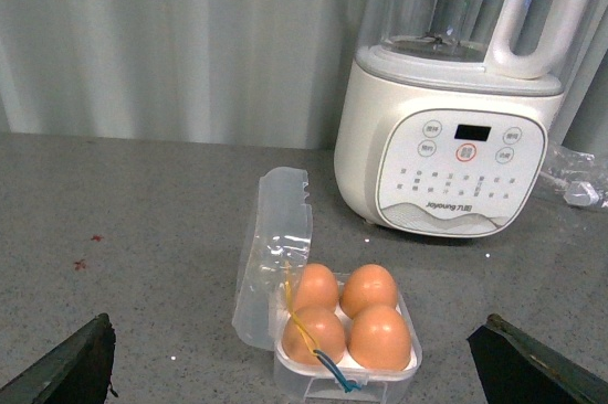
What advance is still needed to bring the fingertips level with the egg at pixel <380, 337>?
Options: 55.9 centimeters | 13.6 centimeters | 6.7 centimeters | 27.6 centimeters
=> 13.6 centimeters
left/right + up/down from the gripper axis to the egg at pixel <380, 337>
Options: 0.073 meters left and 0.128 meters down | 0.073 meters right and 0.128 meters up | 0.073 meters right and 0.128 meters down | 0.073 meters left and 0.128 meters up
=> 0.073 meters right and 0.128 meters down
